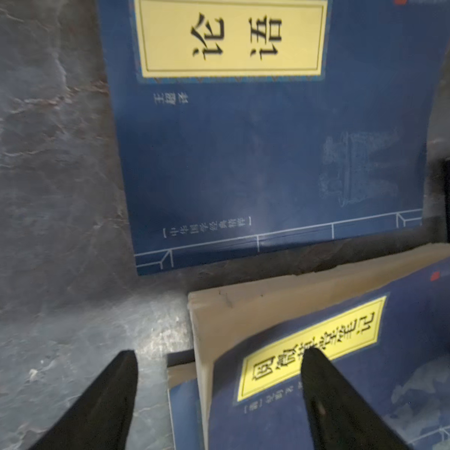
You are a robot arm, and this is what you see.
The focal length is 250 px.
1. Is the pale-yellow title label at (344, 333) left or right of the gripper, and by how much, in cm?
6.6 cm to the right
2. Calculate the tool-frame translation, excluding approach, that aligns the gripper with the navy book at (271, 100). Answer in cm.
3.0 cm to the right, then 8.1 cm up
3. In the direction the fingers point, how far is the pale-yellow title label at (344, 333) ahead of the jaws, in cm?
approx. 2.8 cm
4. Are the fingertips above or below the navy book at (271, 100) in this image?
below
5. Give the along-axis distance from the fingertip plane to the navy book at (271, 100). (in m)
approx. 0.080 m
